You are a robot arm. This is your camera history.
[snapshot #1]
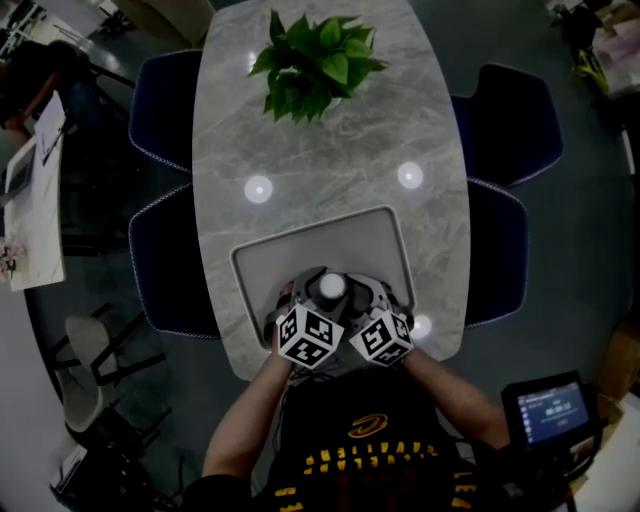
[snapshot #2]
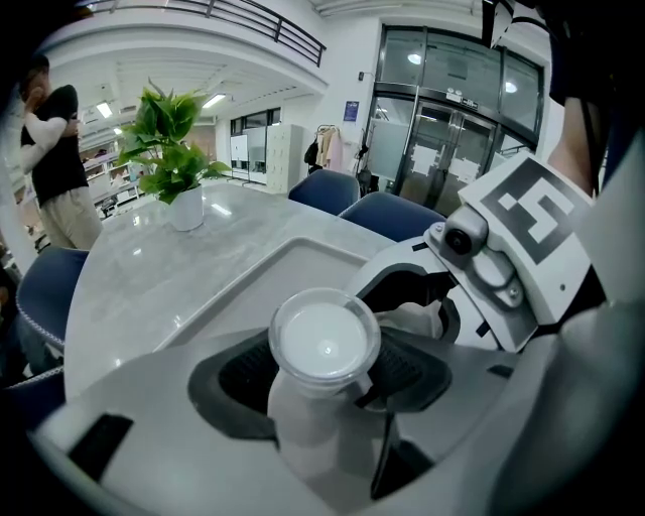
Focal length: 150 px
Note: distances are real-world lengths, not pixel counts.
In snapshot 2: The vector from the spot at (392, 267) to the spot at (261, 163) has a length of 5.5m.
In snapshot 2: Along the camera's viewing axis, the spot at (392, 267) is 0.1m out.
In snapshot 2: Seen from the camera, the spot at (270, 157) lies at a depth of 3.6m.
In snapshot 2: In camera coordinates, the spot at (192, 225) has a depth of 0.3m.
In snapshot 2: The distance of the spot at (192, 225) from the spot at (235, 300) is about 0.3m.
